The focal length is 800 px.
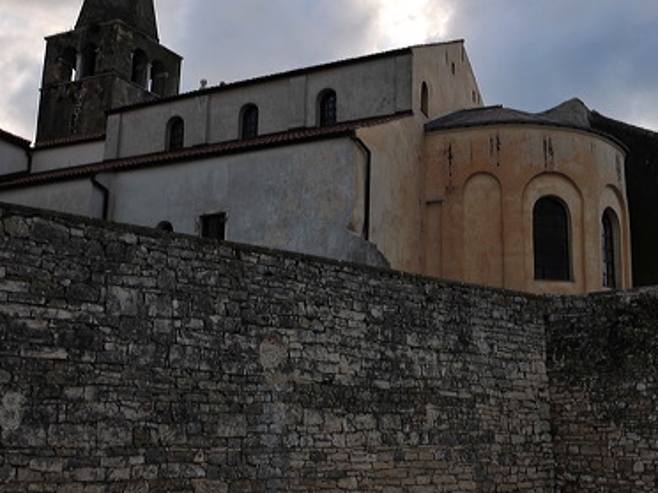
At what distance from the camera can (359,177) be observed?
19668 millimetres

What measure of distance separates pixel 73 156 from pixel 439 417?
21.1 meters

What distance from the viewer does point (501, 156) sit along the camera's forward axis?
21.9m

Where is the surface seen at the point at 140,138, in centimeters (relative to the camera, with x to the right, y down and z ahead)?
(-646, -374, 2843)

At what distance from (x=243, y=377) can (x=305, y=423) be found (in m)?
1.17

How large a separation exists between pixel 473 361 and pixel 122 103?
28047 millimetres

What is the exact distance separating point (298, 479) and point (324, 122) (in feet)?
53.4

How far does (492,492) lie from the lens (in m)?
13.4

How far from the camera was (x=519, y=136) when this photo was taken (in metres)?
21.9

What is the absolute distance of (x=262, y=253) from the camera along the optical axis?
11.3 metres

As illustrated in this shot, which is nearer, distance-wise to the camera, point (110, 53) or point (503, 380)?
point (503, 380)

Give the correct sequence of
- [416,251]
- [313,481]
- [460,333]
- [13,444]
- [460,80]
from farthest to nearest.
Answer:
[460,80] → [416,251] → [460,333] → [313,481] → [13,444]

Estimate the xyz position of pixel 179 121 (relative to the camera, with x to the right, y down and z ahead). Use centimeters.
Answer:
(-507, -432, 2806)

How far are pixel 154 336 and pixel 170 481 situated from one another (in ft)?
5.80

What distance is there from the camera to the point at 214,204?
21.0 metres

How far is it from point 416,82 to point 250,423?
1548 centimetres

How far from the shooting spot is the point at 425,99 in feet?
80.5

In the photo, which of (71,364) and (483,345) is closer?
(71,364)

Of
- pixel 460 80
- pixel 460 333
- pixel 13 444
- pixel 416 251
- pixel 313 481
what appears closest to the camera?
pixel 13 444

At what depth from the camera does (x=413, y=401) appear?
12556 millimetres

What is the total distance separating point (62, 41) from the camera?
3951 cm

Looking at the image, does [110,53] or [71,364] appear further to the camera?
[110,53]

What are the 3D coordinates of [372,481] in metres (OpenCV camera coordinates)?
(0.66, 3.50, 11.83)
